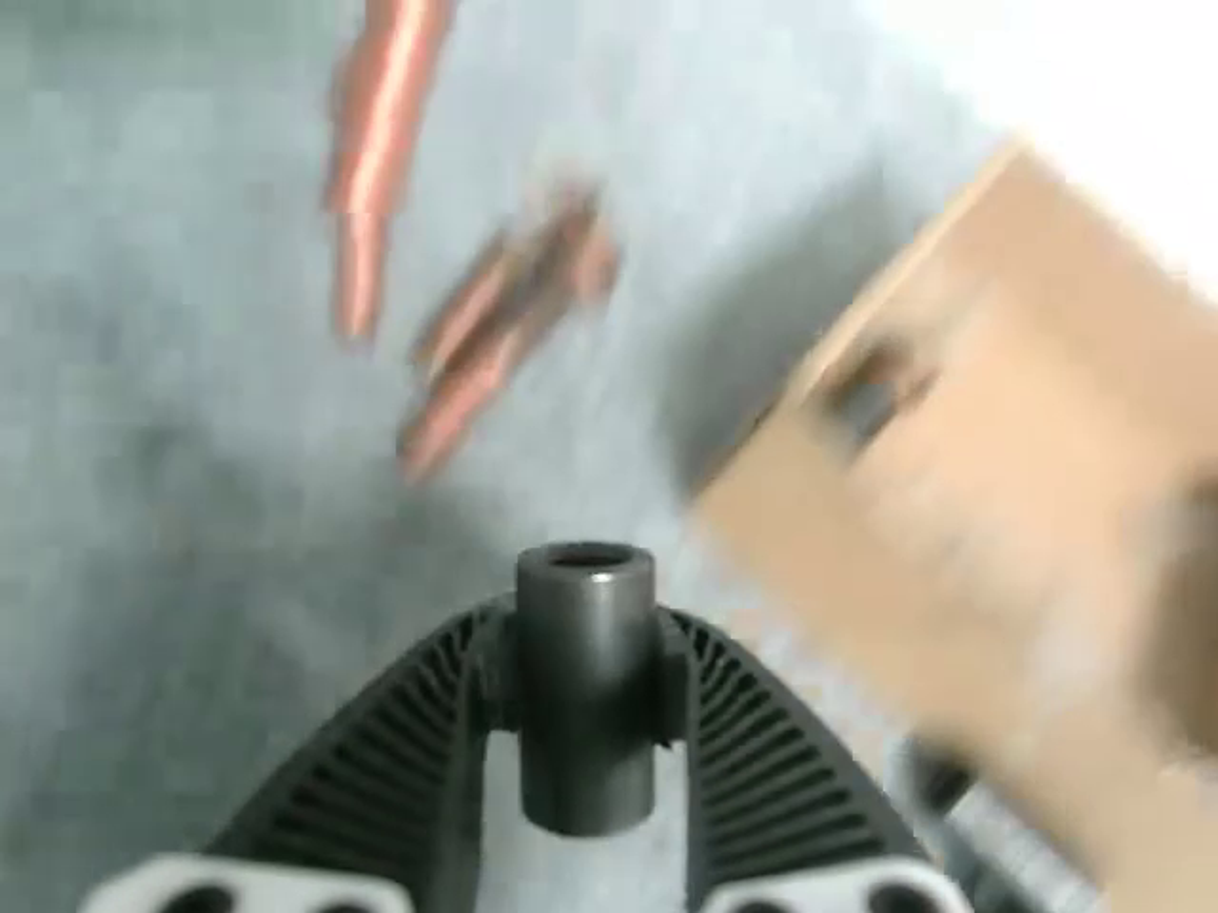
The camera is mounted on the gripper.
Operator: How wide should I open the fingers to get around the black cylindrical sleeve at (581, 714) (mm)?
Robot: 18 mm.
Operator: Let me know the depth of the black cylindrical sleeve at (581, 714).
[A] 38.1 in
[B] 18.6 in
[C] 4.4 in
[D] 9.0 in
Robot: C
